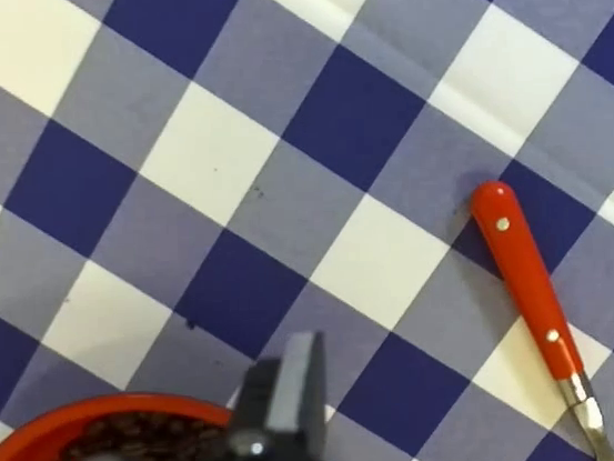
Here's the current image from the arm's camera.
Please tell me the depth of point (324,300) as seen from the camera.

About 0.344 meters

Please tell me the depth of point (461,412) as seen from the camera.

About 0.345 meters

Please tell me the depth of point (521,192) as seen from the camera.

About 0.324 meters

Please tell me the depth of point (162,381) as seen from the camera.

About 0.361 meters

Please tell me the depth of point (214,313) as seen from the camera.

About 0.352 meters

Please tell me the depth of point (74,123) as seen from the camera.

About 0.345 meters

